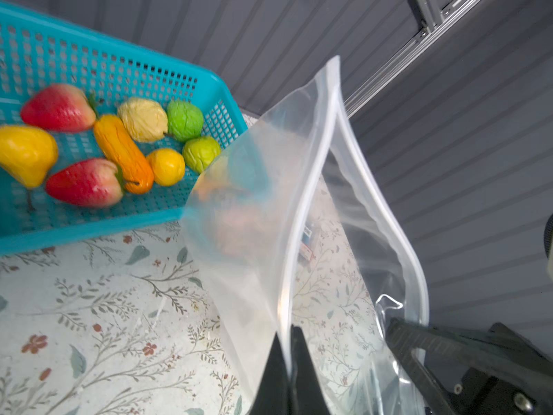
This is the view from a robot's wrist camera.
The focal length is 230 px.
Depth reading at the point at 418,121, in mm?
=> 624 mm
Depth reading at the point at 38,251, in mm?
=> 275 mm
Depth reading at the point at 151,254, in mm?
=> 346 mm
